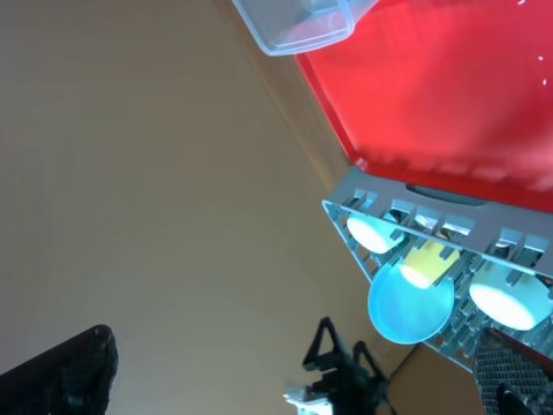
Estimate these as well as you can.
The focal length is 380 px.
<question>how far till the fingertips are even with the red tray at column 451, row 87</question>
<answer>402 mm</answer>
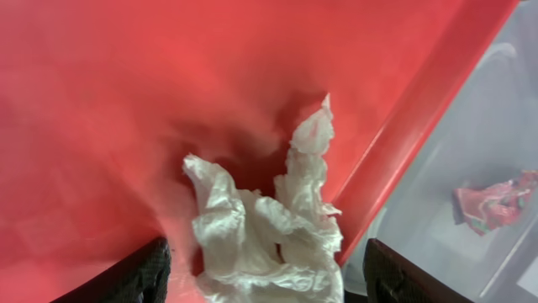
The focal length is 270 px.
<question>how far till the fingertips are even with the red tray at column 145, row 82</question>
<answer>5 mm</answer>
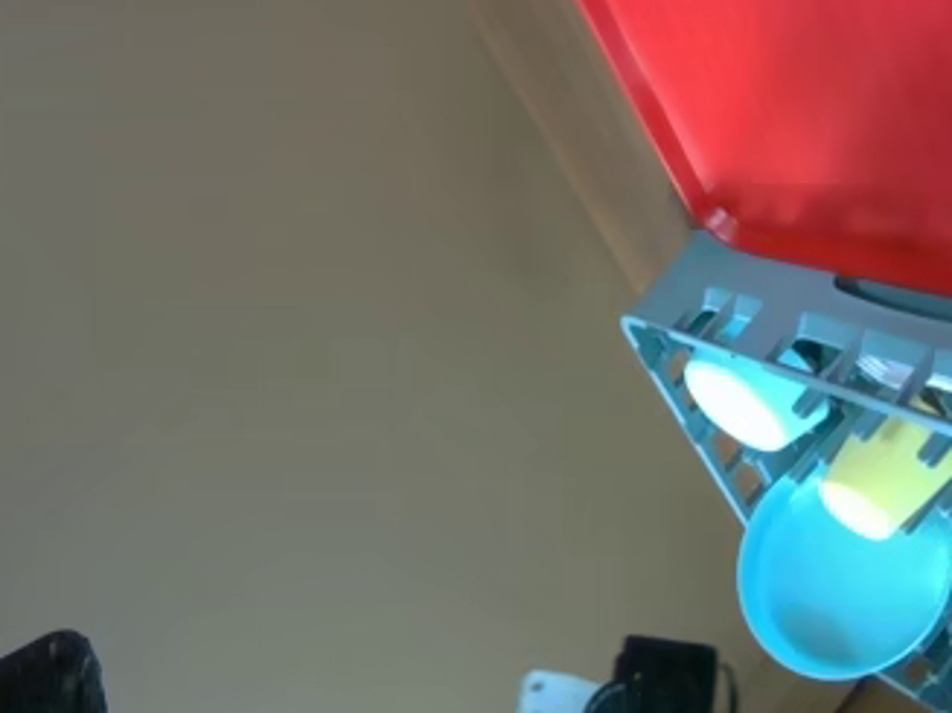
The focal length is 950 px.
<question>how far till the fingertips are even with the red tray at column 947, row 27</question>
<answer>401 mm</answer>
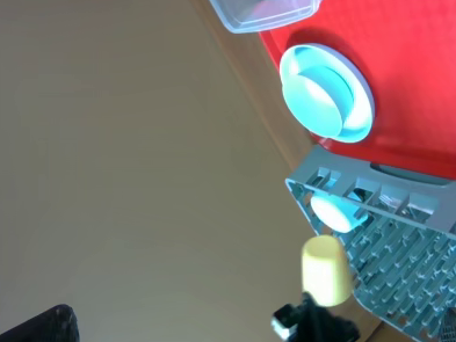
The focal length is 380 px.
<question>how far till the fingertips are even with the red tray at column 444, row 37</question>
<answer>360 mm</answer>
